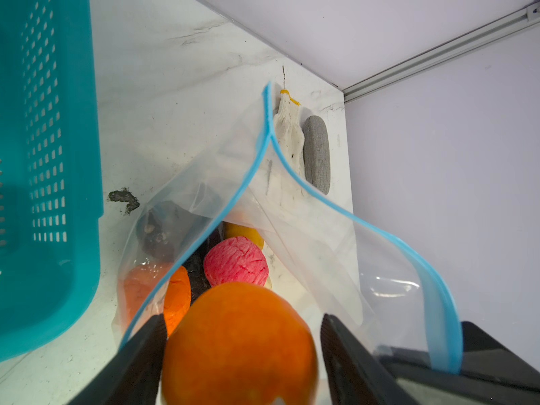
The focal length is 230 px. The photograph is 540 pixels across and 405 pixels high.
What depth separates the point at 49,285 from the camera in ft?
0.44

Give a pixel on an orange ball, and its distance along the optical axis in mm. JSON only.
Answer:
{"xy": [241, 343], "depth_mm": 74}

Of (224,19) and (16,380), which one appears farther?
(224,19)

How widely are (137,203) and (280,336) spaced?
0.23 m

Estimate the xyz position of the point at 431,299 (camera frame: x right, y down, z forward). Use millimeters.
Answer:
(64, 36, 98)

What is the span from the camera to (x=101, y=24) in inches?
8.98

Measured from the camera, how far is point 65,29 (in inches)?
5.01

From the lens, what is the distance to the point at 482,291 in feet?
1.83

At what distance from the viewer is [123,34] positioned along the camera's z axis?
244 mm

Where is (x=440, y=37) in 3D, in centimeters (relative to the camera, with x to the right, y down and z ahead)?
(37.3, -34.1, 54.2)

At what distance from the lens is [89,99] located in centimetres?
13.5

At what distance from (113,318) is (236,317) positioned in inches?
8.61

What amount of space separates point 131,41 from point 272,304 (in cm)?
31.6

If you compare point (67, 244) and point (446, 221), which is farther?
point (446, 221)

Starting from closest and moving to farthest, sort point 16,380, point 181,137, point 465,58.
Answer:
point 16,380 < point 181,137 < point 465,58

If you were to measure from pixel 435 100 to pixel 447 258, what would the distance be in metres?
0.36

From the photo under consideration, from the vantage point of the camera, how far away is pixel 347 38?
49.7 cm

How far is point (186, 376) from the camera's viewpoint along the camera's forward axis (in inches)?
2.79

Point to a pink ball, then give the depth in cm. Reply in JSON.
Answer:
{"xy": [236, 261], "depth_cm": 23.3}
